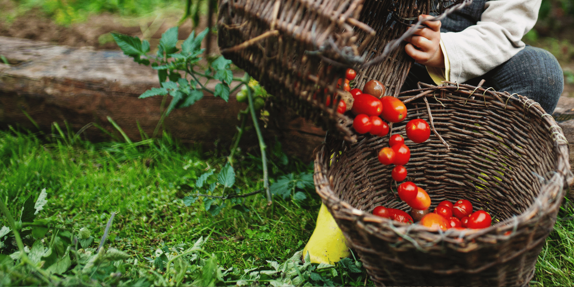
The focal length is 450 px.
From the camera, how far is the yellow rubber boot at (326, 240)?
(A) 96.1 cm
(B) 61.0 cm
(B) 61.0 cm
